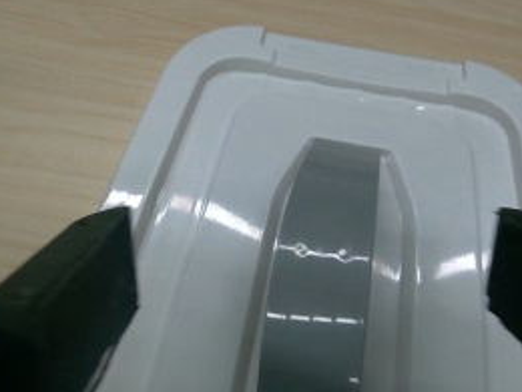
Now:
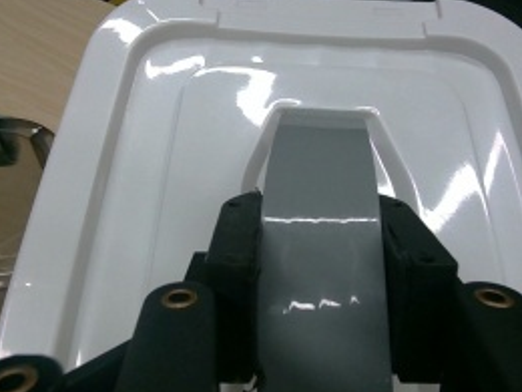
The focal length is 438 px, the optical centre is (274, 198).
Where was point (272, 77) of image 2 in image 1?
moved
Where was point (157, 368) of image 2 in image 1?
on the gripper
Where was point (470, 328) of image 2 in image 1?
on the gripper
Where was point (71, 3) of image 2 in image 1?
out of view
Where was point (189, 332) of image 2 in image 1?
on the gripper
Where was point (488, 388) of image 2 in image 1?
on the gripper
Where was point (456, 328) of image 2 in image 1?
on the gripper
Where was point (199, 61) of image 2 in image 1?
moved
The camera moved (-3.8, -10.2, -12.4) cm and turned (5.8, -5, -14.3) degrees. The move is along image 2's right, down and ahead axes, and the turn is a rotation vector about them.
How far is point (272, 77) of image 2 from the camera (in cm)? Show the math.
In image 1: it moved, so can't triangulate
Estimated depth: about 15.6 cm
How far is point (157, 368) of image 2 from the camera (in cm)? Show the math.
In image 1: it moves with the camera, so can't triangulate
Estimated depth: about 5.4 cm
